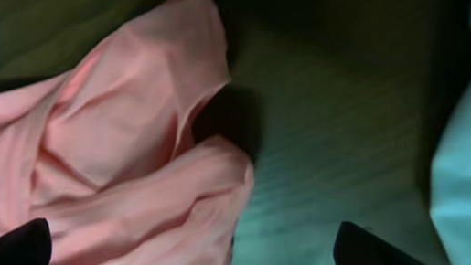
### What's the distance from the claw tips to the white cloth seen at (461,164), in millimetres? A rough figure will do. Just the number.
136

